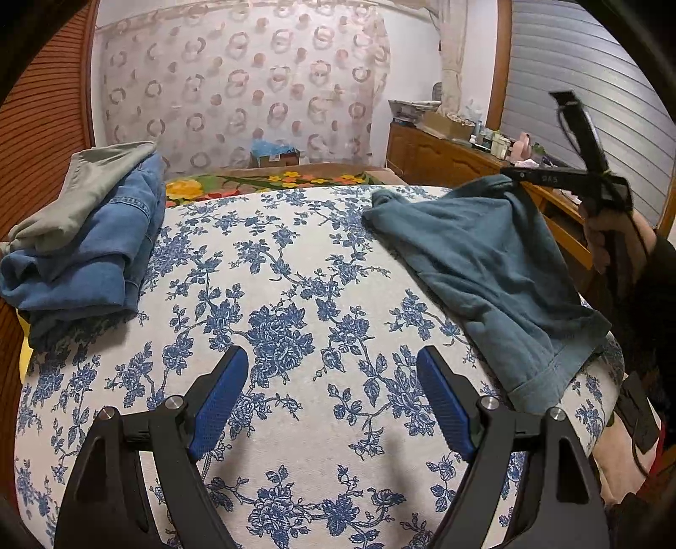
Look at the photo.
- What distance separates the teal pants seen at (486, 262) from the camera? Roughly is fine.
- 23 centimetres
- how far away is the teal pants seen at (486, 262) from the cardboard box seen at (277, 158)
Roughly is fine.
- 167 centimetres
- The surface at (331, 295) — depth? Roughly is fine.
- 22 centimetres
- what's the gap in depth from the bed seen at (296, 296) to the cardboard box seen at (277, 158)
Roughly is fine.
- 137 centimetres
